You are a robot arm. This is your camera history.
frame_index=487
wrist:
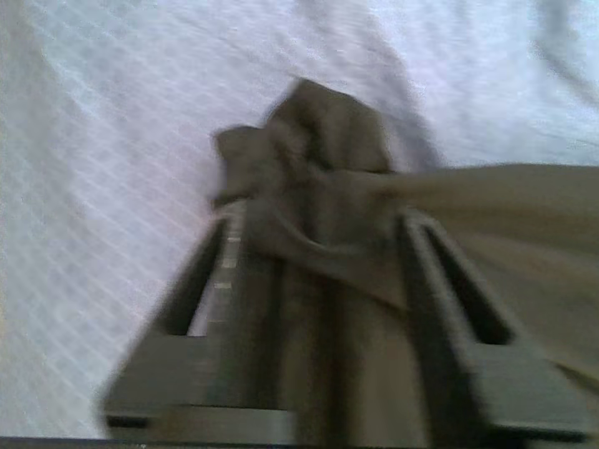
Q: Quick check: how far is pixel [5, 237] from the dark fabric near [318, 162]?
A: 136 millimeters
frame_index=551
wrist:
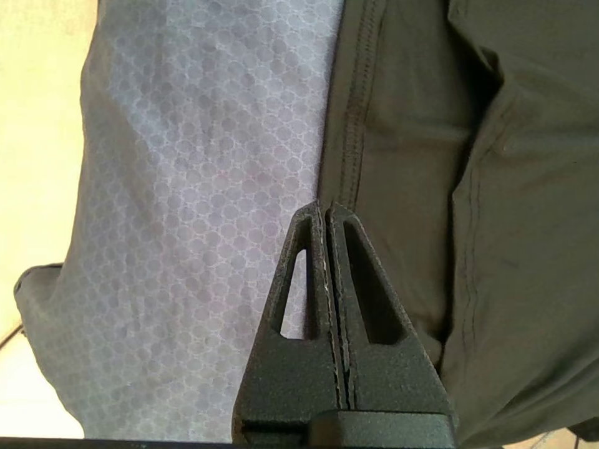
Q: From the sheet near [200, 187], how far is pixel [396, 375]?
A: 129 millimeters
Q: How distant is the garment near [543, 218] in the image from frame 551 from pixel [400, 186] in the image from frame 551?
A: 87 millimeters
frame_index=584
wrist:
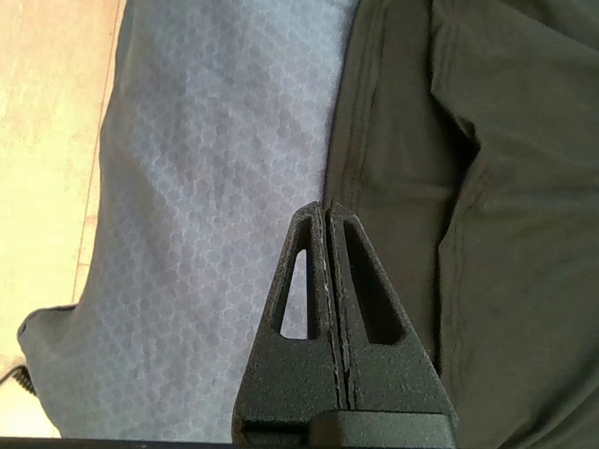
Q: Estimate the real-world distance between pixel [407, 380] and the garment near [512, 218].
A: 191 millimeters
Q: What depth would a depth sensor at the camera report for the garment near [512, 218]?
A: 235 millimeters
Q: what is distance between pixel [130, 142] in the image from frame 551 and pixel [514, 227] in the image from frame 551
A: 193 millimeters
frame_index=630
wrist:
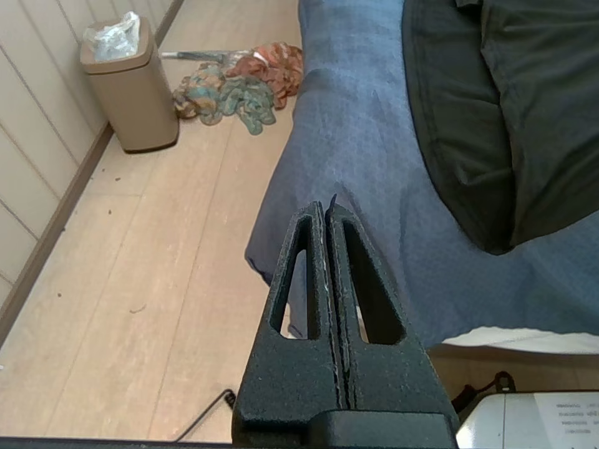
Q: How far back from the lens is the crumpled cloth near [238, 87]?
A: 1545 millimeters
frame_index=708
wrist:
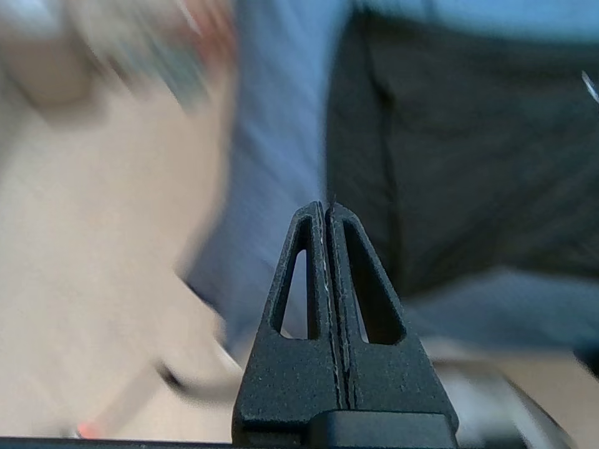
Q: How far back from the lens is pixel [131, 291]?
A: 1070 millimeters
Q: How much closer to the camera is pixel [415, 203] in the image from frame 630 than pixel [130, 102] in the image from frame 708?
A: 999 millimeters
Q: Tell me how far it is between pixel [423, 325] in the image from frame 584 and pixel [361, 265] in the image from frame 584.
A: 133 millimeters
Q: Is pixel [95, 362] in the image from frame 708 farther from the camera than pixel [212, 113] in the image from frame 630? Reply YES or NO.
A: NO
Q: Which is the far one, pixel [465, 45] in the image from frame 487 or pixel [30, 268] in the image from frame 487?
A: pixel [465, 45] in the image from frame 487
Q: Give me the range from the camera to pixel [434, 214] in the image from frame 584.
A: 223 millimeters
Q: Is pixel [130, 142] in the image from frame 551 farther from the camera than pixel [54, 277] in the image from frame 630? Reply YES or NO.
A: NO
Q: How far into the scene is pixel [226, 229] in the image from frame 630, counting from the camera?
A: 1154 millimeters
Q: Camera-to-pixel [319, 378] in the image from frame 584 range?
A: 75 millimeters
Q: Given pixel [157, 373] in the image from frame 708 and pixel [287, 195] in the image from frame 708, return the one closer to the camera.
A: pixel [287, 195] in the image from frame 708
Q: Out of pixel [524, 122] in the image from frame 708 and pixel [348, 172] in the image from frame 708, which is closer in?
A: pixel [348, 172] in the image from frame 708
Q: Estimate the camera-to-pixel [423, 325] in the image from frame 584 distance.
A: 217 millimeters
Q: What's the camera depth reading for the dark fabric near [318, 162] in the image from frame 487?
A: 123 millimeters
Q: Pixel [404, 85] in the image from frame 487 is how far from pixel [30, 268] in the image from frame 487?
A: 194 millimeters
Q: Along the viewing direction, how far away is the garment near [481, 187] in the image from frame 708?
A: 488 millimeters
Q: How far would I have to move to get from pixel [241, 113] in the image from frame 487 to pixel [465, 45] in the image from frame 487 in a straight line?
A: 132 millimeters
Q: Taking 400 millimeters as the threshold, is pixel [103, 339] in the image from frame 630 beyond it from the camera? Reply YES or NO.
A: YES
